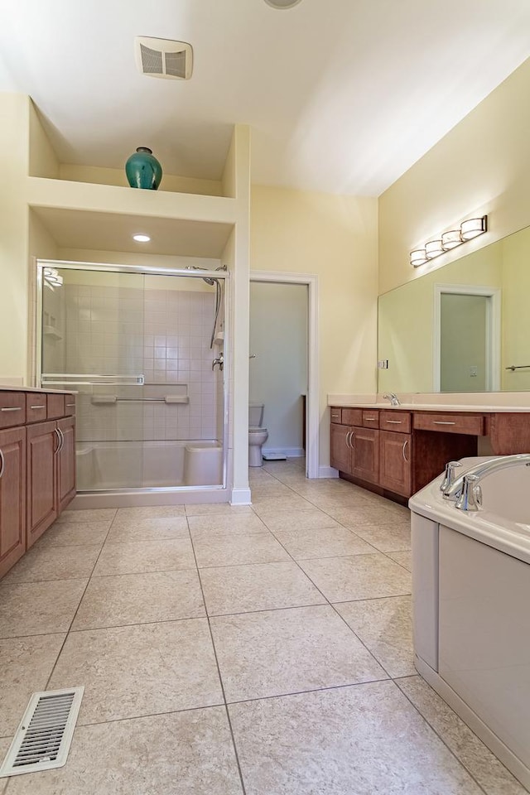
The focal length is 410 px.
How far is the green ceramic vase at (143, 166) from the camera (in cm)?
304.5
